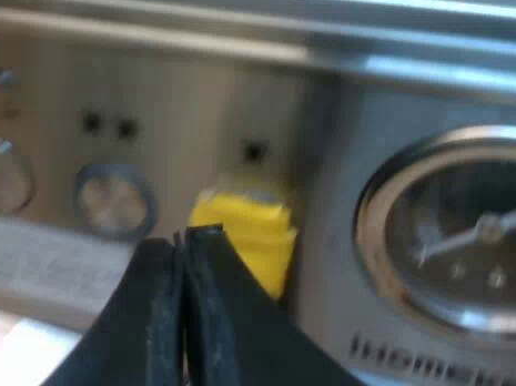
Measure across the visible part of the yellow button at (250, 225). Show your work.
Physical size ≈ 2.2 cm
Endpoints: (211, 191), (291, 262)
Apparent size = √((291 - 211)² + (262 - 191)²) = 107 px
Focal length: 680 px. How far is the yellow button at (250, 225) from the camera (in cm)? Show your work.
Distance = focal length × physical size / apparent size = 680 × 2.2 / 107 = 14.0 cm
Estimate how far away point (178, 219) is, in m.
0.145
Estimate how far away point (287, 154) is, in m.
0.128
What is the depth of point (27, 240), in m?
0.163
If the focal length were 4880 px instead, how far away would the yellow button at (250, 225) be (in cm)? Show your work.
Distance = focal length × physical size / apparent size = 4880 × 2.2 / 107 = 100.3 cm
